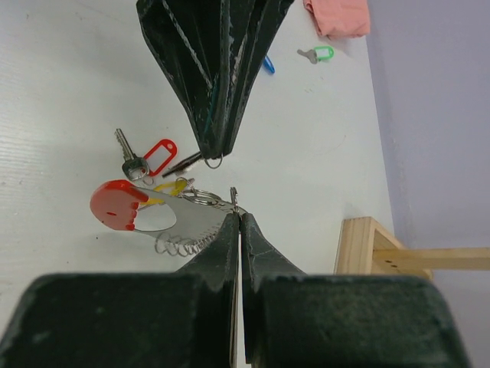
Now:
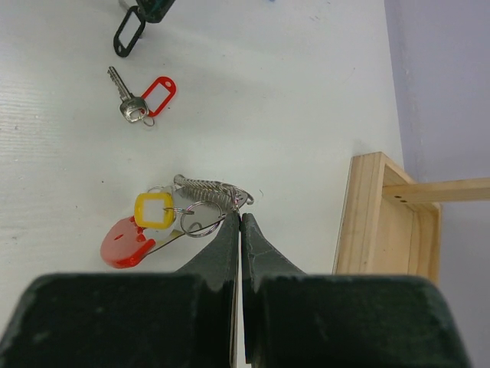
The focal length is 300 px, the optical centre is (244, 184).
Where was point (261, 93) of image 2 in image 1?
[257, 157]
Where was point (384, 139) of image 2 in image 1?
[374, 203]
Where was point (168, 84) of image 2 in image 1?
[170, 146]
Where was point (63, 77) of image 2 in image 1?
[73, 137]
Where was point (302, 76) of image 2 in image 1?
[296, 142]
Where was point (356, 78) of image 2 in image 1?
[347, 145]
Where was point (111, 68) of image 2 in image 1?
[118, 130]
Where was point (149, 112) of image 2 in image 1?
[150, 172]
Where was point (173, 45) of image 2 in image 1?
[177, 111]
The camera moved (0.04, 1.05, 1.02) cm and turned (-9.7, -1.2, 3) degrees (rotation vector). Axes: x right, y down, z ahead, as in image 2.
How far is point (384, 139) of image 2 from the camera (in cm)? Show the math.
In image 1: (374, 203)
Lens distortion: small
With the camera's turn undone = (374, 203) rotated by (9.7, 1.2, -3) degrees = (382, 145)
Disparity in y = 145 - 139 = 6 px, too small to triangulate
Depth by eye ≈ 56.4 cm
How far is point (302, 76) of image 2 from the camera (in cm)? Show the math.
In image 1: (296, 142)
Lens distortion: small
With the camera's turn undone = (296, 142) rotated by (9.7, 1.2, -3) degrees = (301, 85)
Disparity in y = 85 - 76 = 9 px, too small to triangulate
Depth by eye ≈ 43.1 cm
